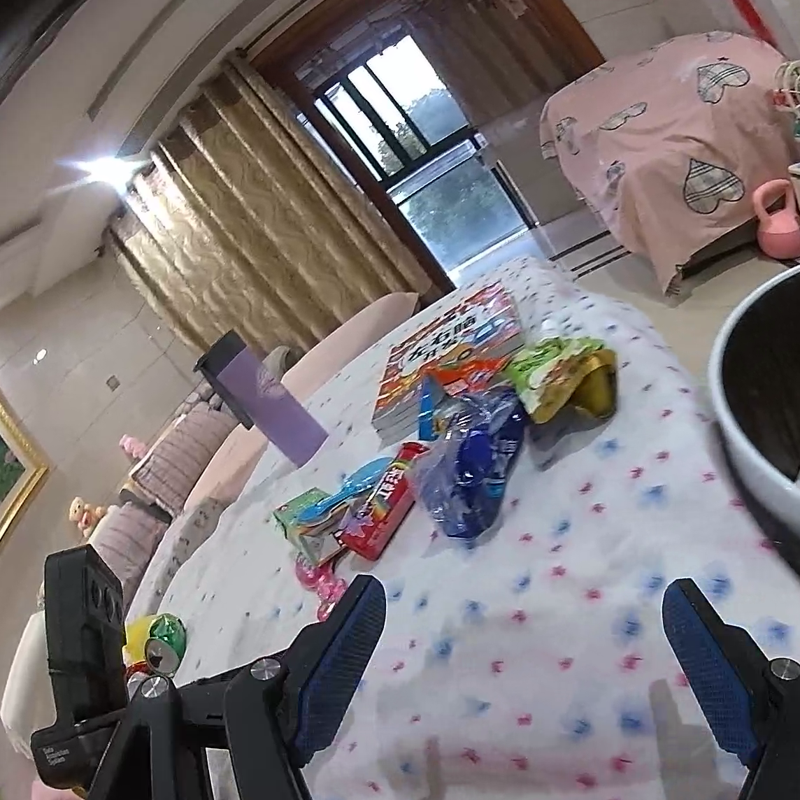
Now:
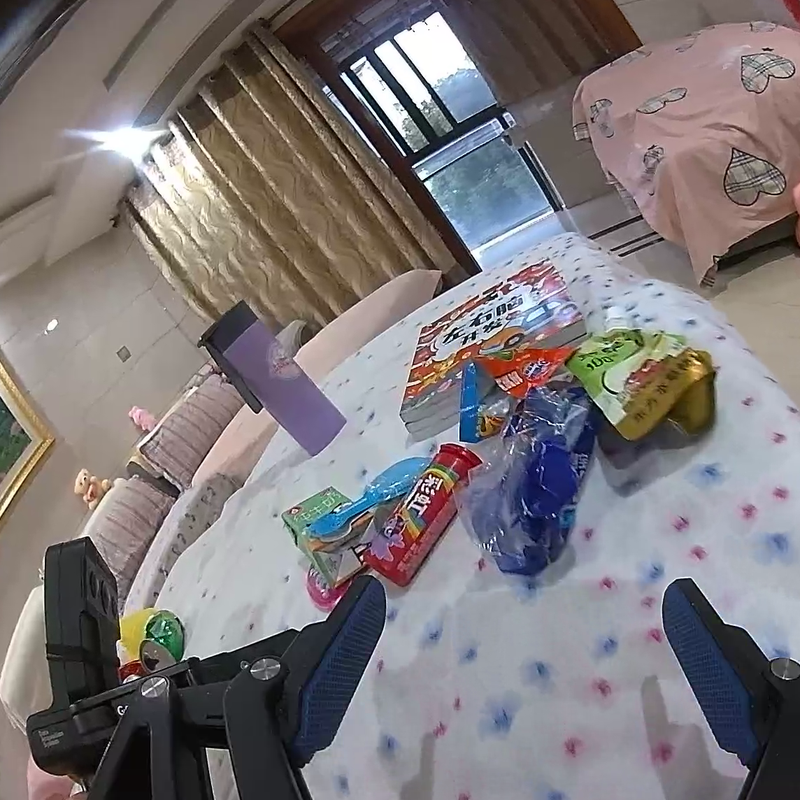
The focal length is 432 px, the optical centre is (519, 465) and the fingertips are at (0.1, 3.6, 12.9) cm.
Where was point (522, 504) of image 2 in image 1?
[456, 477]
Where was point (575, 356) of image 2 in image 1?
[511, 364]
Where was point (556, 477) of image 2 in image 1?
[479, 454]
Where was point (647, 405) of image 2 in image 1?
[555, 395]
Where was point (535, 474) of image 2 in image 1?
[463, 452]
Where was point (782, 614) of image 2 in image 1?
[658, 546]
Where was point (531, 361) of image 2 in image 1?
[476, 371]
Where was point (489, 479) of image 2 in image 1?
[430, 460]
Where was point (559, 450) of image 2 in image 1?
[483, 434]
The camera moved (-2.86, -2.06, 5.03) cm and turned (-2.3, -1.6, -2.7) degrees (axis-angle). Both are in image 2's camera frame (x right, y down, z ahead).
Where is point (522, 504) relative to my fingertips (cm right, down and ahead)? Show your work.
Same point in image 1: (456, 477)
Lens distortion: small
Corrected for the turn = (456, 477) rotated by (2.3, 1.6, 2.7) degrees = (468, 457)
Shift in x = 468 - 522 = -54 px
Pixels from centre = 468 - 519 = -51 px
Depth = (focal length × move right - pixels from centre × move ahead) / shift = (432 × (-2.86) - (-51) × 5.03) / (-54) = (-1235.52 - (-256.53)) / (-54) = -978.99 / (-54) = 18.1 cm
Right of the camera = (x - centre x) × depth / focal length = (522 - 519) × 18.1 / 432 = 0.1 cm
Down from the camera = (y - centre y) × depth / focal length = (504 - 465) × 18.1 / 432 = 1.6 cm
From the fingertips = (right, down, depth) - fingertips = (0.1, 1.6, 18.1) - (0.1, 3.6, 12.9) = (0.0, -2.0, 5.2) cm
Between the fingers? no
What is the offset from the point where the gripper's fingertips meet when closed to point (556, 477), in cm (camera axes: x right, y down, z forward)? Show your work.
Same point in image 1: (479, 454)
Lens distortion: small
Corrected for the turn = (479, 454) rotated by (2.3, 1.6, 2.7) degrees = (492, 435)
Shift in x = 492 - 556 = -64 px
Pixels from centre = 492 - 519 = -27 px
Depth = (focal length × move right - pixels from centre × move ahead) / shift = (432 × (-2.86) - (-27) × 5.03) / (-64) = (-1235.52 - (-135.81)) / (-64) = -1099.71 / (-64) = 17.2 cm
Right of the camera = (x - centre x) × depth / focal length = (556 - 519) × 17.2 / 432 = 1.5 cm
Down from the camera = (y - centre y) × depth / focal length = (477 - 465) × 17.2 / 432 = 0.5 cm
From the fingertips = (right, down, depth) - fingertips = (1.5, 0.5, 17.2) - (0.1, 3.6, 12.9) = (1.4, -3.1, 4.3) cm
Between the fingers? no
